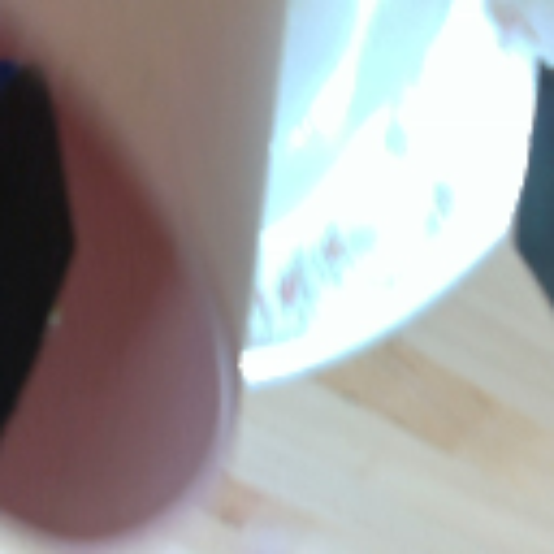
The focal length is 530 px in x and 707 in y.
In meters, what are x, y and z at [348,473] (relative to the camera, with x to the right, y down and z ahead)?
(0.032, 0.068, 0.246)

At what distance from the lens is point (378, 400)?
221 millimetres

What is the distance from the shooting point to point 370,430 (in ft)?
0.757

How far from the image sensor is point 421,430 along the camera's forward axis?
230 mm

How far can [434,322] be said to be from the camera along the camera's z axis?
7.79 inches

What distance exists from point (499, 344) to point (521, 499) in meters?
0.082

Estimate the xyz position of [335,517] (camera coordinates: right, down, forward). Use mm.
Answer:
(28, 89, 264)

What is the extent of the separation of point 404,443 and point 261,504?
74 millimetres

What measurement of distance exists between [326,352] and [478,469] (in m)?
0.105

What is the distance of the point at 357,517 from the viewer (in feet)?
0.863

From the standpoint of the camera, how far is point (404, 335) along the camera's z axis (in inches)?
7.95

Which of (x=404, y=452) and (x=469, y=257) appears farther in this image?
(x=404, y=452)

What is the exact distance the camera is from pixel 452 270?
0.164 m

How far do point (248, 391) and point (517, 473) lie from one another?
12.5cm

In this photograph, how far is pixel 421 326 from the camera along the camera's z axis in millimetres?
200

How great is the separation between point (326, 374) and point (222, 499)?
0.082 m

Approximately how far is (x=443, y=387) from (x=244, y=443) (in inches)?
3.45

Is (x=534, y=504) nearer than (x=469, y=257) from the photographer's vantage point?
No

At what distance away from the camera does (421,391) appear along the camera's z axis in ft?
0.713

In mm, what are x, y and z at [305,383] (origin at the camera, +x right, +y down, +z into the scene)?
(11, 33, 218)
